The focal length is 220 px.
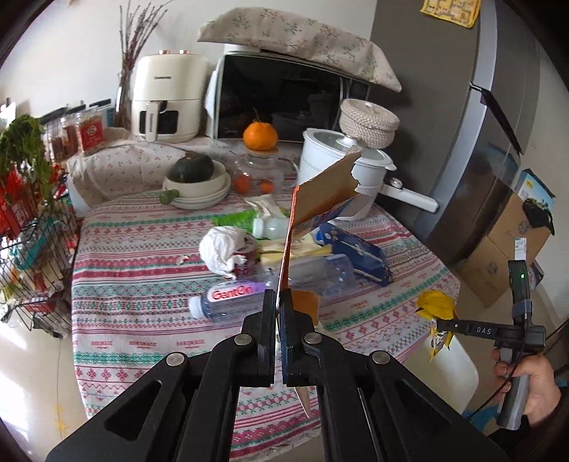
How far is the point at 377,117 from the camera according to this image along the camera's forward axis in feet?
1.37

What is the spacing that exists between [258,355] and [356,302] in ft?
1.06

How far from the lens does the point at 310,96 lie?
20.07 inches

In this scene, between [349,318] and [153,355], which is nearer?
[153,355]

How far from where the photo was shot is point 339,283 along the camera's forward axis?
27.9 centimetres

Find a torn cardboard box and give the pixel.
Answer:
[320,192]

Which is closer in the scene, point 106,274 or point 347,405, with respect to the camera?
point 347,405

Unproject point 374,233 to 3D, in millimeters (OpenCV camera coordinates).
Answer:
(244, -17, 518)

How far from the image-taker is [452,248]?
2.604ft

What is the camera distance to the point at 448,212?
20.88 inches

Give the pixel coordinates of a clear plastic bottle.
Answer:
(231, 300)

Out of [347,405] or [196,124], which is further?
[196,124]

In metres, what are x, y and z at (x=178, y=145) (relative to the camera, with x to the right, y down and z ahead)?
(-0.286, -0.271, 0.535)

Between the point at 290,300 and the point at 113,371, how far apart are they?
0.892ft

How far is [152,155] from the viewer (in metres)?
0.50

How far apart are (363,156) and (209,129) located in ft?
1.47

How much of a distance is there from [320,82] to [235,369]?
2.125 ft

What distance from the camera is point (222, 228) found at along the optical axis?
11.85 inches

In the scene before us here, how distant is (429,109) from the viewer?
0.47 m
